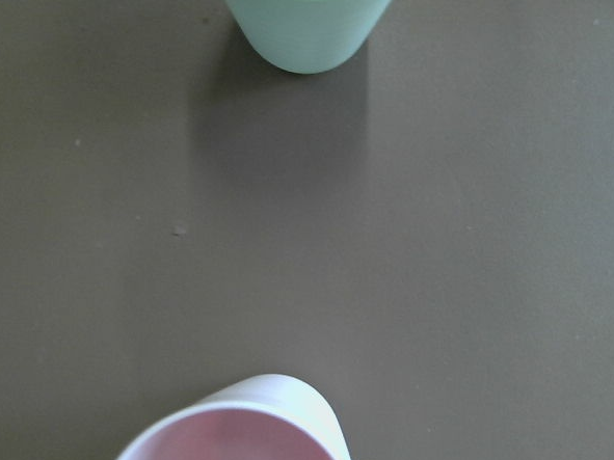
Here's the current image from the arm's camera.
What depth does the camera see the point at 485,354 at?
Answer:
About 0.208 m from the camera.
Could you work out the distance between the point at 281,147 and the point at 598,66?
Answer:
Best guess: 0.148 m.
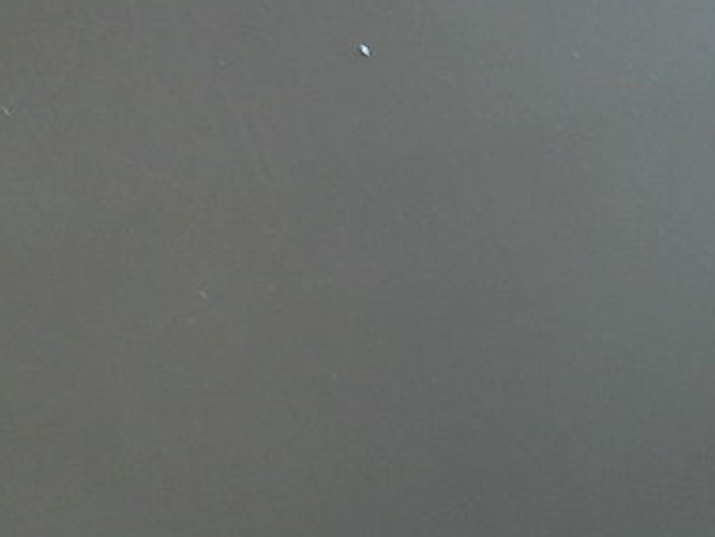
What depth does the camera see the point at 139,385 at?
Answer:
About 0.302 m from the camera.
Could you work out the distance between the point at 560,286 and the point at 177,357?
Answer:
Best guess: 0.140 m.
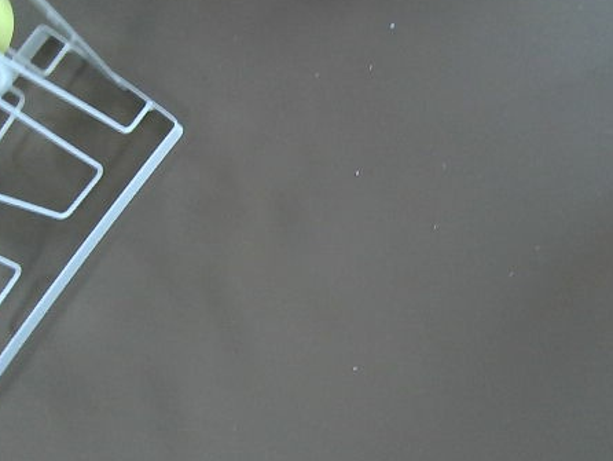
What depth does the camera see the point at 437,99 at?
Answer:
About 0.451 m from the camera.
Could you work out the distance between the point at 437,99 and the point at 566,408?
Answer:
Best guess: 0.226 m.
